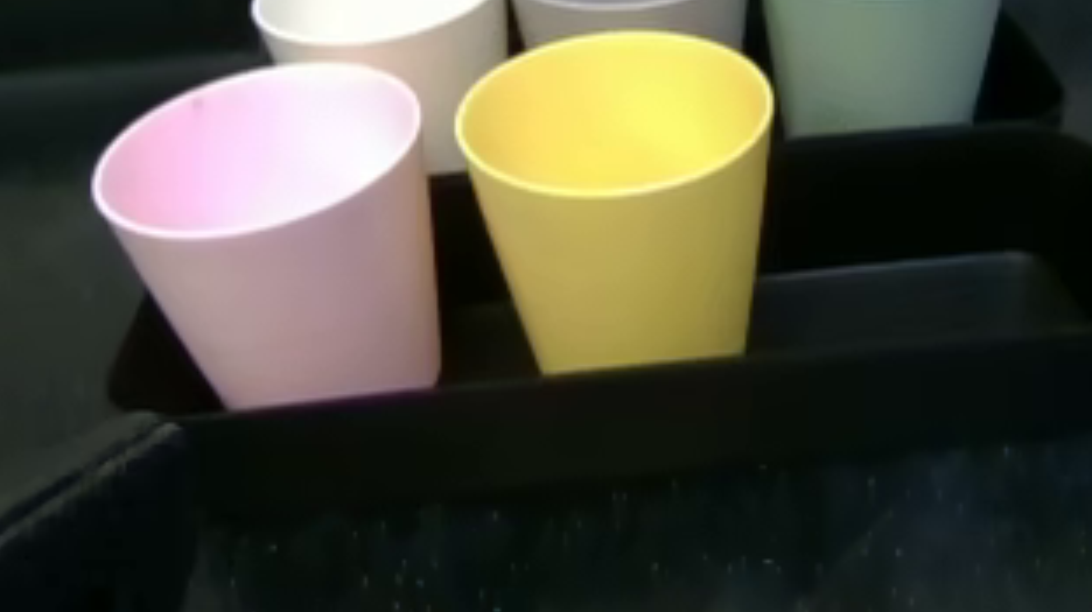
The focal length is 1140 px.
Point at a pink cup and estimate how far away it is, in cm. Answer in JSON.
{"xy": [257, 190], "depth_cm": 29.1}
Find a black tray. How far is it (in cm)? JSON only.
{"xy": [971, 368], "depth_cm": 26.4}
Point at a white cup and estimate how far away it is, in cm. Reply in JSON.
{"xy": [390, 1], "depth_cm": 36.2}
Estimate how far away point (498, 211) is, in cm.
24.8
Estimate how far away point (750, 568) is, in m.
0.264
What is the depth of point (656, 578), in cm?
26.4
